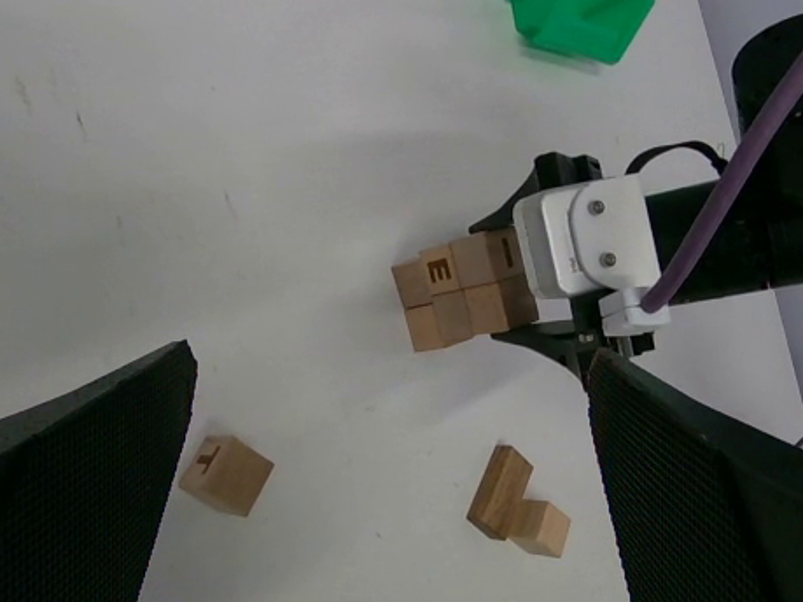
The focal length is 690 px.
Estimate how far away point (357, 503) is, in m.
0.417
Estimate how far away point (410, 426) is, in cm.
45.3
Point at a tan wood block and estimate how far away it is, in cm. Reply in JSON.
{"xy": [543, 525], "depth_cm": 47.7}
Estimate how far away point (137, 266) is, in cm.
35.4
